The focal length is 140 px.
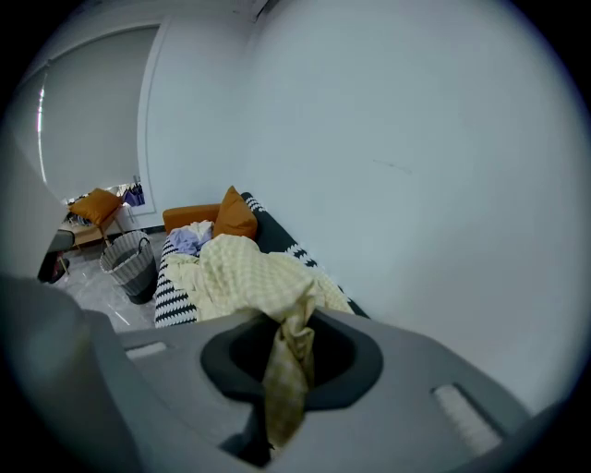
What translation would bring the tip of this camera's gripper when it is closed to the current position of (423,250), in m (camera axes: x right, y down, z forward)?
(0.264, -0.025, 0.120)

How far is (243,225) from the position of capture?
647 mm

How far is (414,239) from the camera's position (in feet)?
0.789

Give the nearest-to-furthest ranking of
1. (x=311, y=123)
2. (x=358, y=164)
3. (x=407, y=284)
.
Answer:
(x=407, y=284), (x=358, y=164), (x=311, y=123)

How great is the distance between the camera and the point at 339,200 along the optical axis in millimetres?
386

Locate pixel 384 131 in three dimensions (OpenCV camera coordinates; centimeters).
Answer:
(19.7, -23.7, 23.8)

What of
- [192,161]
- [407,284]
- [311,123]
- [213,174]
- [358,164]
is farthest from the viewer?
[213,174]

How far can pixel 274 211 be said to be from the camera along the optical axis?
2.408 ft

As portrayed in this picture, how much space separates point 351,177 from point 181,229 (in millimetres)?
1116

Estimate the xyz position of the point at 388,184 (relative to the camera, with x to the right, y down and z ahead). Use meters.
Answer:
(0.201, -0.117, 0.266)

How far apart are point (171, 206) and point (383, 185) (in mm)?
1970

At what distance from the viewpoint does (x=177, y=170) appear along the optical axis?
45.10 inches

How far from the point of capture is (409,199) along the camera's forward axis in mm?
235

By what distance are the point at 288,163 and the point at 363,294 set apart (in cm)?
56.7

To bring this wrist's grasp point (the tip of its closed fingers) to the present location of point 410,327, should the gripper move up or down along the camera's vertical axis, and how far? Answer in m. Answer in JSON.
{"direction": "down", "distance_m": 0.167}

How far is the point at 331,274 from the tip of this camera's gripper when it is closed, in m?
0.383

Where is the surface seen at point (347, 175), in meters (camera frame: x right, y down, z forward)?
(0.137, -0.165, 0.347)

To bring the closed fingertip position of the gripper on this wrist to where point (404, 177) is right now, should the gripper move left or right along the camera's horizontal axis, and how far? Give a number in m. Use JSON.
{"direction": "right", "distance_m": 0.229}

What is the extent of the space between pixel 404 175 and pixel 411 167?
2.2cm

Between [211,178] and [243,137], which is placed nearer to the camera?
[243,137]

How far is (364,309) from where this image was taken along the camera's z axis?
0.365m

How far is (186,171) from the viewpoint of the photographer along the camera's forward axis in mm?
1203

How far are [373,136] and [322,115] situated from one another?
0.206m

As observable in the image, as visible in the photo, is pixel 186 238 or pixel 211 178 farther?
pixel 211 178

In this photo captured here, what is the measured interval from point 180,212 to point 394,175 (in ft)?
4.040

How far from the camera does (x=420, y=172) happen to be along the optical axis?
20.5 centimetres

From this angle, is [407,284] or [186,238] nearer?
[407,284]
